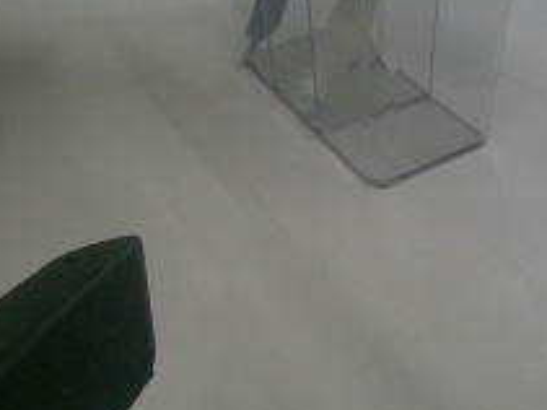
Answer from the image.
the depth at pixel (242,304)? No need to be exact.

180 mm from the camera.

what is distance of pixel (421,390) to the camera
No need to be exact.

It's about 149 mm away.

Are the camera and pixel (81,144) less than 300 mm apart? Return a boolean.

true

